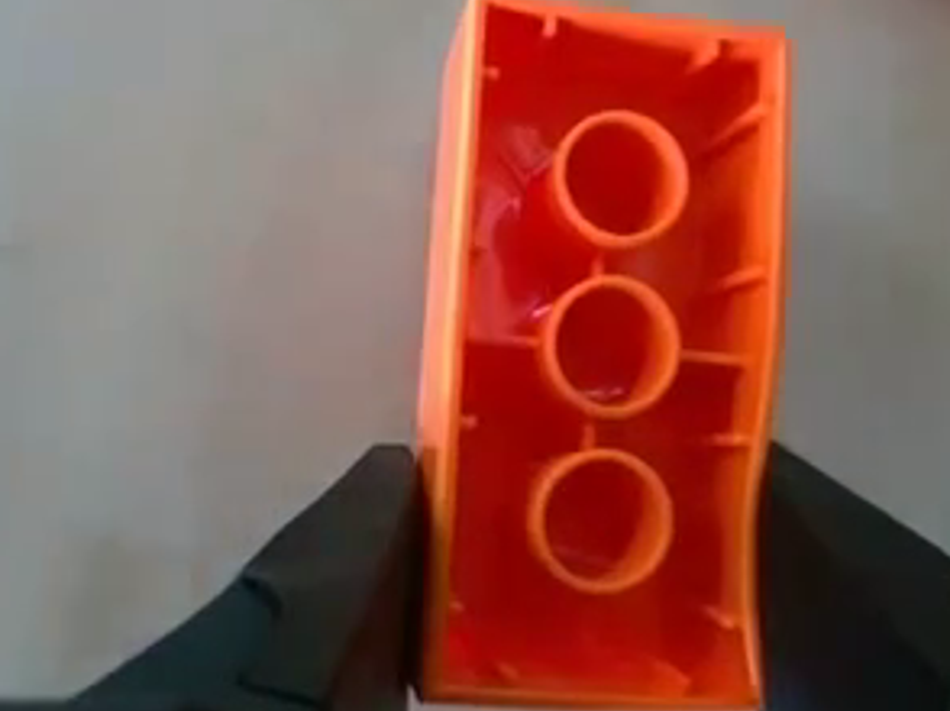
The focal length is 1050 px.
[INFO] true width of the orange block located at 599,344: 1.3 inches
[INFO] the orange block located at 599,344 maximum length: 2.4 inches
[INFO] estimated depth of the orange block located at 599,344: 3.9 inches
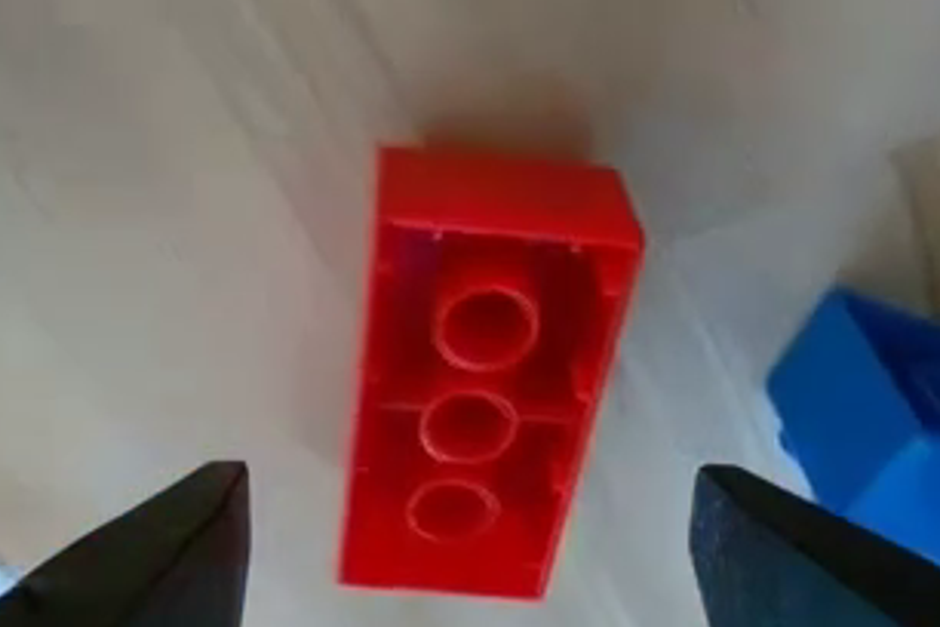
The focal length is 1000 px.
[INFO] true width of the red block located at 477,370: 1.2 inches
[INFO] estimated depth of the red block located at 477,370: 5.0 inches
